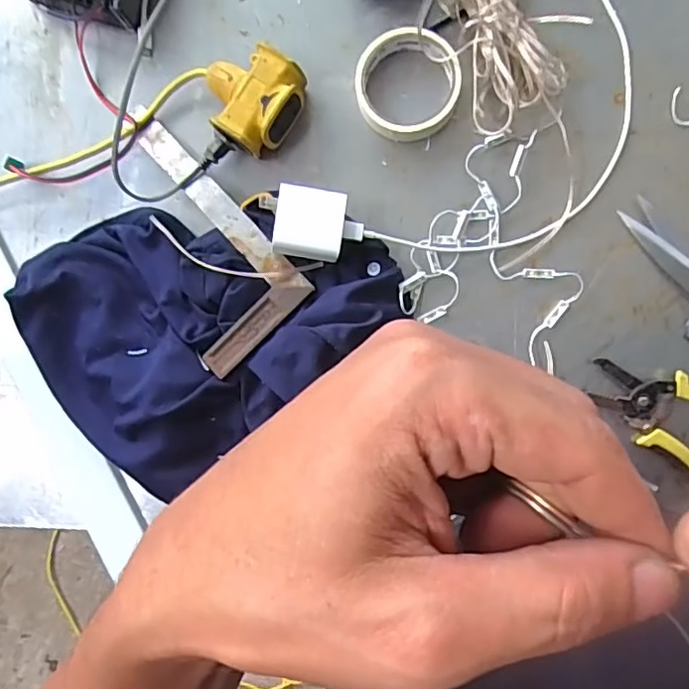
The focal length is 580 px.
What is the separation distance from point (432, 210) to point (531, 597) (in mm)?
441

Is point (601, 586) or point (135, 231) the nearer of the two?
point (601, 586)

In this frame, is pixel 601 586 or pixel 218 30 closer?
pixel 601 586

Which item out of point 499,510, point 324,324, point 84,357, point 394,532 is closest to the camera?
point 394,532

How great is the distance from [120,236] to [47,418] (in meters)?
0.198

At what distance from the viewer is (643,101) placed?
502 millimetres

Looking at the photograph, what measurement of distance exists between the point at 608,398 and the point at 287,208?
320 mm

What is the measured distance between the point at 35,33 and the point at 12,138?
10.4 cm

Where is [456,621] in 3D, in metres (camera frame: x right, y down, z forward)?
(0.022, 0.055, 0.114)

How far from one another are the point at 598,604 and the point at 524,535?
0.022m

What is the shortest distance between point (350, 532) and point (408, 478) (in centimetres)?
1.6

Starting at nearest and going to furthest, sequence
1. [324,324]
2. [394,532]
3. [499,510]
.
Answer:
[394,532] → [499,510] → [324,324]

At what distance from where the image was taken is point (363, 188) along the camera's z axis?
0.524 m

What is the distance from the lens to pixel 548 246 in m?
0.509

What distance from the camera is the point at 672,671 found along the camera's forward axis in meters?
0.222

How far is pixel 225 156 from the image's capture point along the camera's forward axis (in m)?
0.537

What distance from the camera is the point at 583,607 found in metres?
0.121

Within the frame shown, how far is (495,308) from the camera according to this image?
50.8 cm

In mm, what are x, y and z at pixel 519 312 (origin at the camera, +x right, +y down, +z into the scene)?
(154, -28, 508)

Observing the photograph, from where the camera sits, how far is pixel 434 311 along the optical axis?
1.686 feet

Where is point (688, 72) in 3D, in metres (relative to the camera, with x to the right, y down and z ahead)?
(0.297, -0.234, 0.497)

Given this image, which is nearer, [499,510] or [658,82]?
[499,510]

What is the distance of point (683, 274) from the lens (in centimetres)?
49.1
